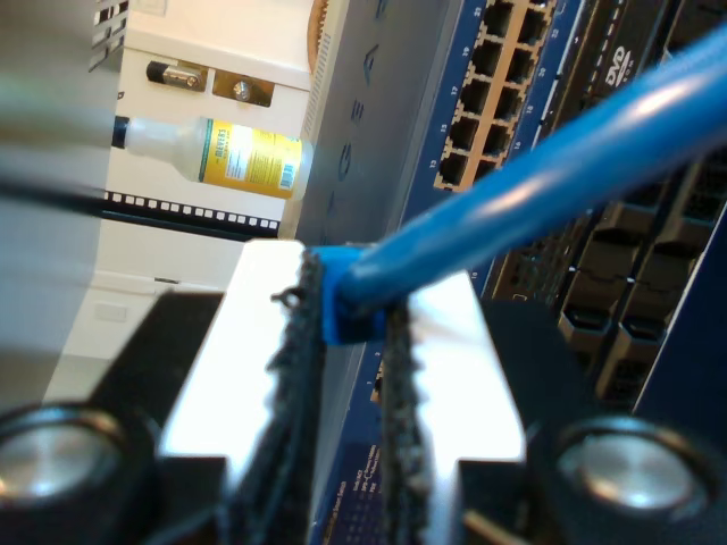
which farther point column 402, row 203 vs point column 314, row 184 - point column 314, row 184
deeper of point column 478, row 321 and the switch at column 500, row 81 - the switch at column 500, row 81
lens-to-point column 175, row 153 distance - 694 millimetres
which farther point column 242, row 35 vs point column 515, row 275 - point column 242, row 35
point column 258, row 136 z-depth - 718 millimetres
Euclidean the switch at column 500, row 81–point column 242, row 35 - 2410 millimetres
